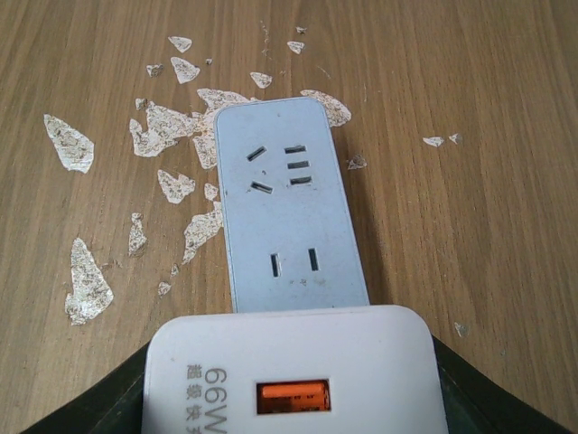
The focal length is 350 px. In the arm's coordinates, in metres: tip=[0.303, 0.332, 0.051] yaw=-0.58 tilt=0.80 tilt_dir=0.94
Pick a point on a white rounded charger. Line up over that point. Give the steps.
White rounded charger: pixel (294, 357)
Going straight down, the gripper lands at: (292, 339)
Gap right in the image ≈ -0.001 m
Gap up in the image ≈ -0.003 m
Image right, in the arm's axes = (cos(yaw), sin(yaw)) = (cos(-0.58), sin(-0.58)) = (0.836, -0.548)
Image up, in the arm's axes = (-sin(yaw), cos(yaw)) = (0.548, 0.836)
Move = gap right × image right + gap up × image up = -0.001 × (0.836, -0.548) + (-0.003) × (0.548, 0.836) = (-0.002, -0.002) m
Goal = tip + move = (0.303, 0.332) + (-0.002, -0.002) = (0.301, 0.330) m
Length of the move = √((-0.002)² + (-0.002)²) = 0.003 m
Lined up before the move (within 0.02 m)? 0.003 < 0.02, so yes
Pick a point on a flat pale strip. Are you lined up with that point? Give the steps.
Flat pale strip: pixel (287, 213)
Going straight down, the gripper lands at: (292, 339)
Gap right in the image ≈ -0.001 m
Gap up in the image ≈ 0.041 m
Image right, in the arm's axes = (cos(yaw), sin(yaw)) = (cos(-0.58), sin(-0.58)) = (0.836, -0.548)
Image up, in the arm's axes = (-sin(yaw), cos(yaw)) = (0.548, 0.836)
Move = gap right × image right + gap up × image up = -0.001 × (0.836, -0.548) + 0.041 × (0.548, 0.836) = (0.022, 0.035) m
Goal = tip + move = (0.303, 0.332) + (0.022, 0.035) = (0.325, 0.367) m
Length of the move = √(0.022² + 0.035²) = 0.041 m
Lined up (within 0.02 m)? 0.041 ≥ 0.02, so no
